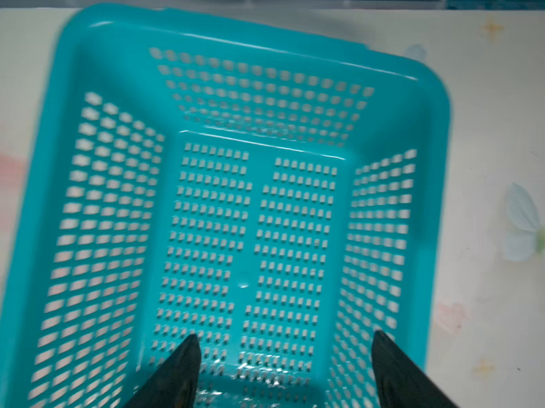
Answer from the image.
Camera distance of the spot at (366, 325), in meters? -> Approximately 0.184 meters
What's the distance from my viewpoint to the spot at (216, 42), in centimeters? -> Approximately 15.1 centimeters
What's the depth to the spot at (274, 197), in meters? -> Approximately 0.250 meters
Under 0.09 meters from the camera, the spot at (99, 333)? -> No
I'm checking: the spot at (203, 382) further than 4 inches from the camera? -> Yes
